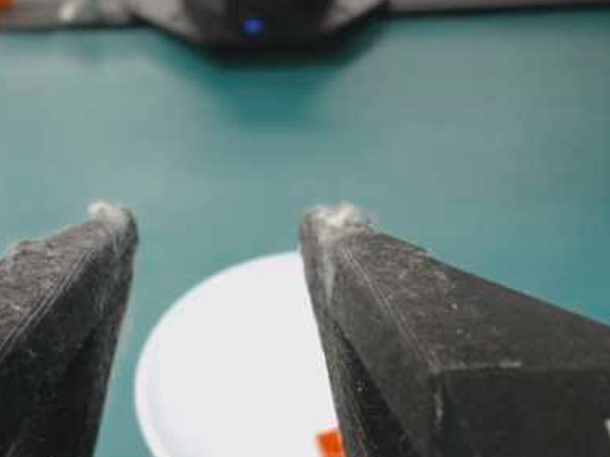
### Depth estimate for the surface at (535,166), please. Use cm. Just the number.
66.5

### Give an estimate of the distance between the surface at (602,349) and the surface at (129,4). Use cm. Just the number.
75.3

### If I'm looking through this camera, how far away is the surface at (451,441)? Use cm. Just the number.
9.4

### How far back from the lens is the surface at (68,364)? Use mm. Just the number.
126

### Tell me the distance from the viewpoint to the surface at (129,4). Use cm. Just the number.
80.4

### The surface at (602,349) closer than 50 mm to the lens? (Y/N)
N.

